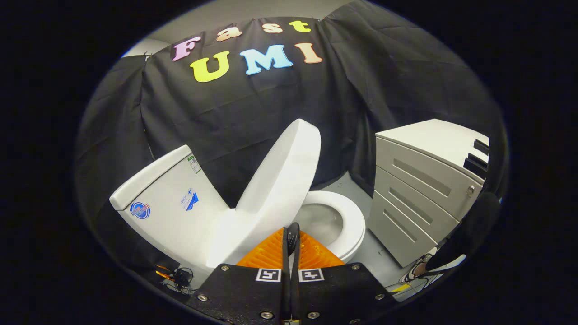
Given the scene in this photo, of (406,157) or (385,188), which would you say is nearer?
(406,157)

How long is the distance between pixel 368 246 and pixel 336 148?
838 millimetres

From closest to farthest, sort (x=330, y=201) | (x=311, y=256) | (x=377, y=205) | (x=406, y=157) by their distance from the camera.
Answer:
(x=311, y=256) → (x=406, y=157) → (x=330, y=201) → (x=377, y=205)

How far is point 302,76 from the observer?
0.871 m

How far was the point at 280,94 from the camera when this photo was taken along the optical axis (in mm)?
888

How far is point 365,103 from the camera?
0.798m

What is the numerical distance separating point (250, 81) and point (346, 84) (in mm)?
693

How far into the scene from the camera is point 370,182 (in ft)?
3.367

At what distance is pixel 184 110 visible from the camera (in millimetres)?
769

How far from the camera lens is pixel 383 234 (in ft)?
1.538

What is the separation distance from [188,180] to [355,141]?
108.9cm

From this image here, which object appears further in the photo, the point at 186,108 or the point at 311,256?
the point at 186,108

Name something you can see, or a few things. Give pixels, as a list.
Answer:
- grey drawer cabinet (420,190)
- lid (280,180)
- white seat ring (354,221)
- open bowl (323,221)

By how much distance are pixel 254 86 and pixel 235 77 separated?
0.572 ft

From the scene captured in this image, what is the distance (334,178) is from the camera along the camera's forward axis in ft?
3.996

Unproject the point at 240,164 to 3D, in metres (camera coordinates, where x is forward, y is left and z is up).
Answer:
(0.995, 0.374, 0.030)

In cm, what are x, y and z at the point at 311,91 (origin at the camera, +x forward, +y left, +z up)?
(92.3, -13.0, 63.2)

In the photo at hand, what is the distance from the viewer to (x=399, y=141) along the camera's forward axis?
29.1cm
